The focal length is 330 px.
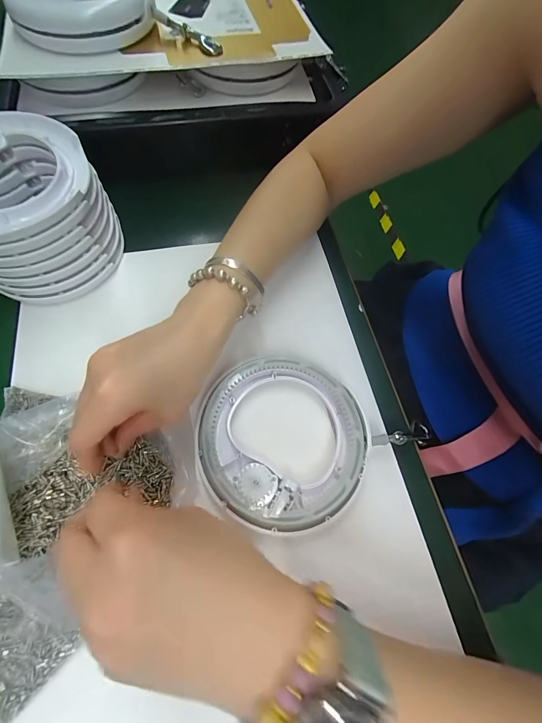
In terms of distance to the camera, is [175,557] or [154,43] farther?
[154,43]

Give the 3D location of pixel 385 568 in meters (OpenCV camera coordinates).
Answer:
(0.080, 0.144, 0.254)

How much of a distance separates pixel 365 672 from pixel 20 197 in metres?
0.410

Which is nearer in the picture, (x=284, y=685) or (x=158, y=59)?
(x=284, y=685)

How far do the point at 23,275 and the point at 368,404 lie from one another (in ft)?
1.045

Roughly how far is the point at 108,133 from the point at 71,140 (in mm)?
54

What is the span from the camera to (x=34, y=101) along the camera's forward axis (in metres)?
0.287

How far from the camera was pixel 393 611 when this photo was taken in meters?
0.238

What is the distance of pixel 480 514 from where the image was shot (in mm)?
368

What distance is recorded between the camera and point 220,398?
0.869 feet

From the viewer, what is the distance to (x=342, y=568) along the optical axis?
25.4 centimetres

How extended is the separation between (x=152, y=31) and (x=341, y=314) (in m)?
0.328

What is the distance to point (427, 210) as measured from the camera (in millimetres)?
436

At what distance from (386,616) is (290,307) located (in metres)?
0.245

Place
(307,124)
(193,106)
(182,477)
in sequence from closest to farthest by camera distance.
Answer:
(182,477) → (193,106) → (307,124)

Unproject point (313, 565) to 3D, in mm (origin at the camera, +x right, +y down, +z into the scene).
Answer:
(29, 144, 253)

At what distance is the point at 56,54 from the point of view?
261 mm

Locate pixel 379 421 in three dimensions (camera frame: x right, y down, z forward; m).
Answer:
(0.093, 0.050, 0.300)

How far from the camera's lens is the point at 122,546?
13.7cm

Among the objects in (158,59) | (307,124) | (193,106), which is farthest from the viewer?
(307,124)

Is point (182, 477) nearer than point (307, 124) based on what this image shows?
Yes

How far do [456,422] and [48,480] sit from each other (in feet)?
1.201

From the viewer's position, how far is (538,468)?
1.130 ft
